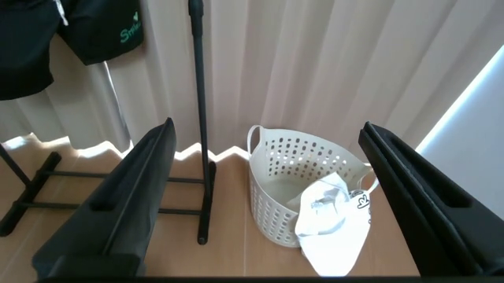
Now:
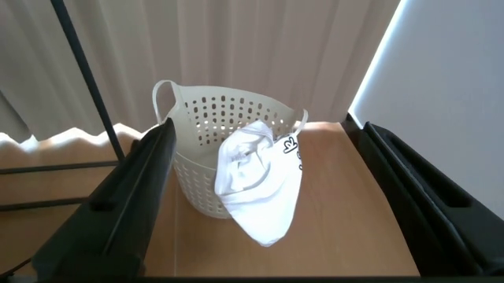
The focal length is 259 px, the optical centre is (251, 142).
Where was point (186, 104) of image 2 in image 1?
[266, 142]
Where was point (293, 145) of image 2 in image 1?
[366, 201]
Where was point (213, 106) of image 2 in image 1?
[288, 145]
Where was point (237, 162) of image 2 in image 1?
[315, 209]
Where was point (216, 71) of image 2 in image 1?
[292, 113]
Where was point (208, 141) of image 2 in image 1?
[276, 173]
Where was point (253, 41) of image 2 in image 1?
[330, 93]
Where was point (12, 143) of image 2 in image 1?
[114, 151]
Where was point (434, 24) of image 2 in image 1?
out of view
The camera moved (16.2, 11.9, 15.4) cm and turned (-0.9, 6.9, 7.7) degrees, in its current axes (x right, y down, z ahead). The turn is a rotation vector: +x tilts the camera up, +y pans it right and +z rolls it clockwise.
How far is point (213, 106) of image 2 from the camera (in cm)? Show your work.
Same point in image 1: (288, 145)
Lens distortion: small
Corrected for the turn = (288, 145) rotated by (0.9, -6.9, -7.7) degrees = (256, 138)
Shift in x = 256 - 213 = 43 px
Pixels from centre = 256 - 251 = 5 px
Depth = (focal length · move right - pixels from centre · move ahead) / shift = (259 · 16.2 - 5 · 15.4) / 43 = (4195.8 - 77) / 43 = 4118.8 / 43 = 95.8 cm
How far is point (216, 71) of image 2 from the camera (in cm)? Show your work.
Same point in image 1: (292, 113)
Lens distortion: small
Corrected for the turn = (292, 113) rotated by (0.9, -6.9, -7.7) degrees = (256, 106)
Shift in x = 256 - 216 = 40 px
Pixels from centre = 256 - 251 = 5 px
Depth = (focal length · move right - pixels from centre · move ahead) / shift = (259 · 16.2 - 5 · 15.4) / 40 = (4195.8 - 77) / 40 = 4118.8 / 40 = 103.0 cm
